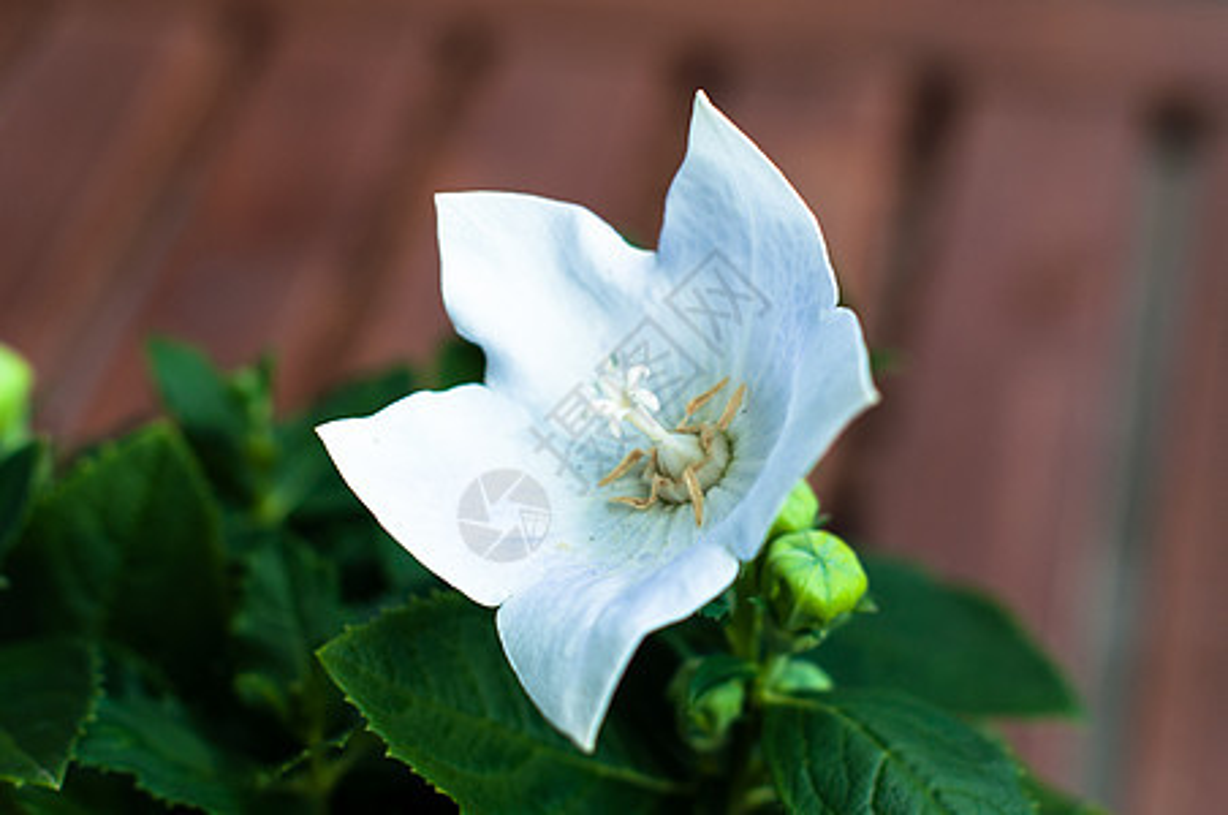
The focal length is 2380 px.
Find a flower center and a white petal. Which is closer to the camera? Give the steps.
Flower center: pixel (669, 449), depth ≈ 22.5 cm
White petal: pixel (797, 419), depth ≈ 19.5 cm
Comparison: 19.5 < 22.5
Closer: white petal
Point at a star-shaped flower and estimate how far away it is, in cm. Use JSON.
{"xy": [628, 368], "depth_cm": 23.0}
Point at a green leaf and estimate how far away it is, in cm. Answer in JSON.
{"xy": [944, 650], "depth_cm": 27.5}
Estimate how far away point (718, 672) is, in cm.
22.2
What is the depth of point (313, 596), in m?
0.245
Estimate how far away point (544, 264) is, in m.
0.223
